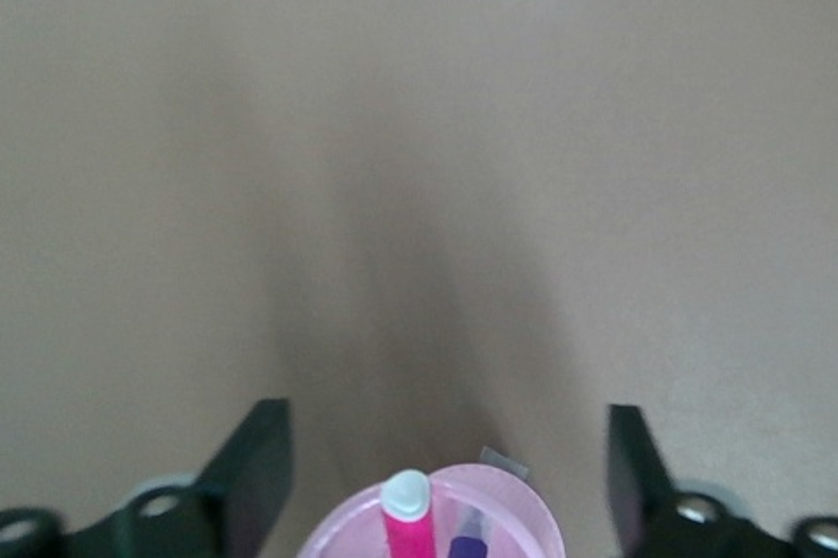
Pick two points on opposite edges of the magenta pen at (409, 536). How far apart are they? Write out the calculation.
Real span ≈ 1.2 cm
Opposite edges: (387, 538), (433, 535)
Apparent span = √((433 − 387)² + (538 − 535)²) = 46 px
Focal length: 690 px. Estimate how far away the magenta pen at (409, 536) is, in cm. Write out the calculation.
Distance from the camera = focal length × real span ÷ apparent span = 690 × 1.2 ÷ 46 = 18.0 cm
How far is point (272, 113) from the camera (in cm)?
36.8
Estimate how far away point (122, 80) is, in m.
0.386
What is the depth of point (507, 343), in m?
0.318
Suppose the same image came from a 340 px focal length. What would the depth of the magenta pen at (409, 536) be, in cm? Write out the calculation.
Distance from the camera = focal length × real span ÷ apparent span = 340 × 1.2 ÷ 46 = 8.9 cm
